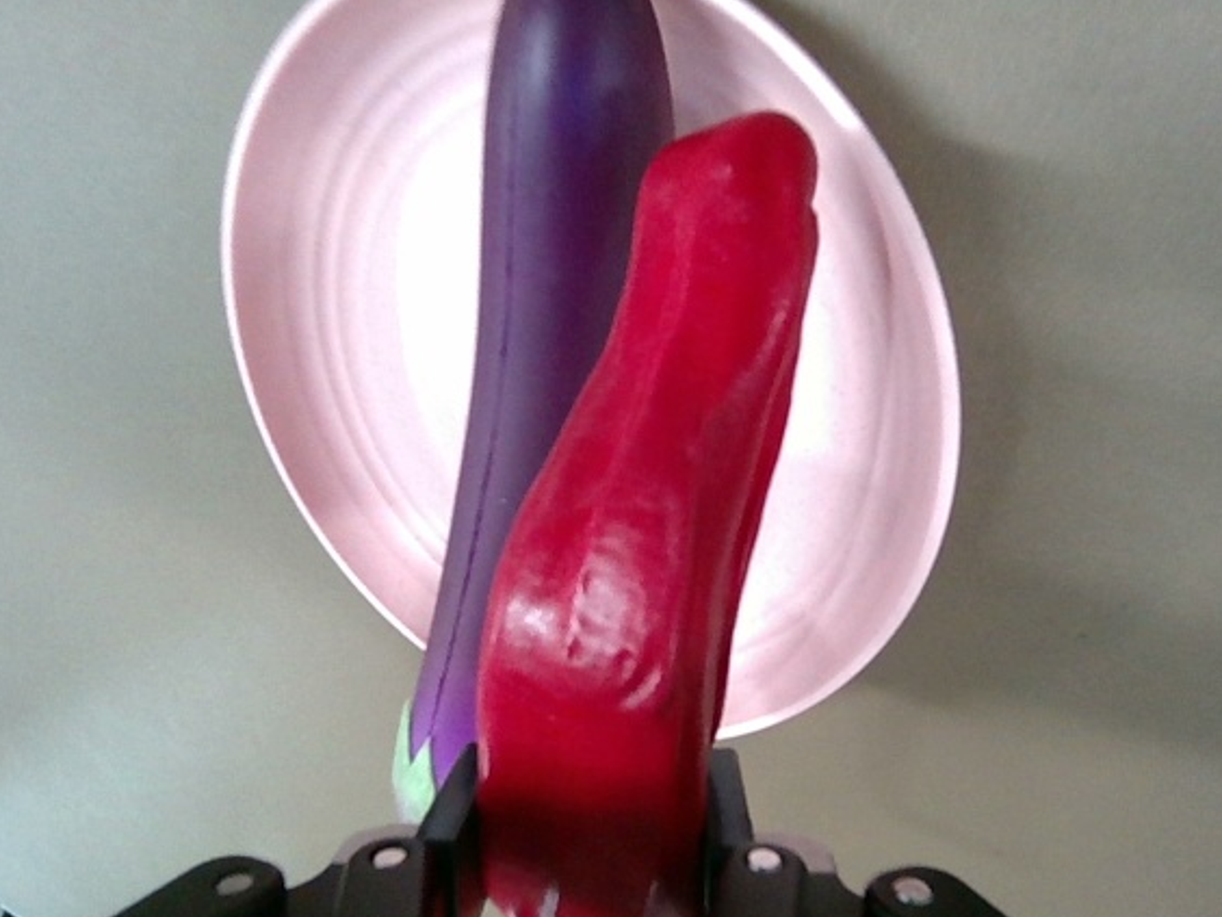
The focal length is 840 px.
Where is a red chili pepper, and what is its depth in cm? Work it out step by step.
Location: (631, 540)
Endpoints: (518, 514), (748, 555)
Apparent size = √((748 − 518)² + (555 − 514)²) = 234 px
Actual size ≈ 3.4 cm
Distance = focal length × actual size ÷ apparent size = 840 × 3.4 ÷ 234 = 12.2 cm
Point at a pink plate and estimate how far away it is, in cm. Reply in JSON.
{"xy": [352, 185], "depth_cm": 21.2}
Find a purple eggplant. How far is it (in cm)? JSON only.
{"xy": [579, 118], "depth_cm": 14.2}
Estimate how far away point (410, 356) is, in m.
0.23
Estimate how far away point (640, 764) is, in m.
0.12
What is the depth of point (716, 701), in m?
0.13
